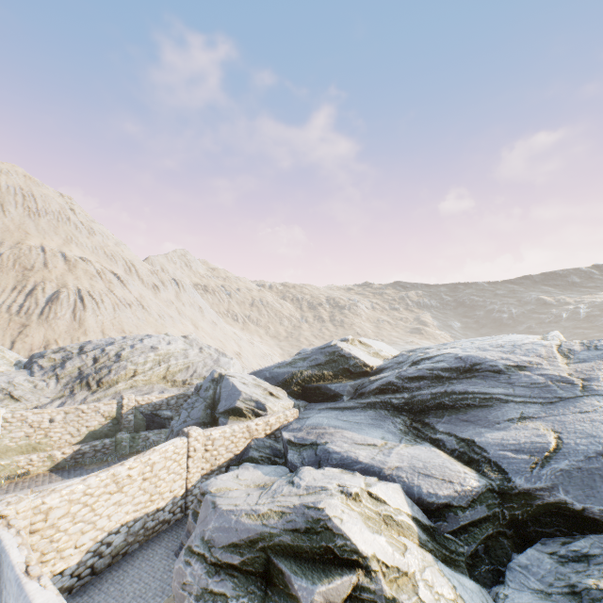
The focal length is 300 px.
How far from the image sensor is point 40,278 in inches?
2063

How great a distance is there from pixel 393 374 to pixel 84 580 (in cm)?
1452

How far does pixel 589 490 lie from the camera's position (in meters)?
7.77

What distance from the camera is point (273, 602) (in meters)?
6.14

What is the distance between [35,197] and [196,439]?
9224 centimetres

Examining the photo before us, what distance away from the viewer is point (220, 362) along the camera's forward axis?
2956 cm

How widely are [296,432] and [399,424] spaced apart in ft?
15.2

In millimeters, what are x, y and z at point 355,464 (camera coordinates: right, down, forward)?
(1846, 5570, 10273)

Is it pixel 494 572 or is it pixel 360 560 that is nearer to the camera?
pixel 360 560

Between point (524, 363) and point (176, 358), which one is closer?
point (524, 363)

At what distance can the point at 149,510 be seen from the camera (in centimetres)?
1080

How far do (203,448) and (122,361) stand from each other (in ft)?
53.8

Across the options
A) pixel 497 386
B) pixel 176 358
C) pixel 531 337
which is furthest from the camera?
pixel 176 358

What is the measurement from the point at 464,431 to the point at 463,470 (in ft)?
8.29

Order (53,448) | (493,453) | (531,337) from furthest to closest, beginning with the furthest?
(53,448) → (531,337) → (493,453)

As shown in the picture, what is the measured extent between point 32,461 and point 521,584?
68.1 ft

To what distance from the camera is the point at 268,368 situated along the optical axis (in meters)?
21.1

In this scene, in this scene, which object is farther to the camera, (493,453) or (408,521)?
(493,453)

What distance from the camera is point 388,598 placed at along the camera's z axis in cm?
616

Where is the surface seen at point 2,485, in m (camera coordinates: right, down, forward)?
(-14.15, 8.71, 14.26)

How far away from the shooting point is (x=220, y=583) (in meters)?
6.56

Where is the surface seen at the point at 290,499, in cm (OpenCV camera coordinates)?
(-28, 507, 771)

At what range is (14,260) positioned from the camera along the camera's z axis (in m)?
53.9
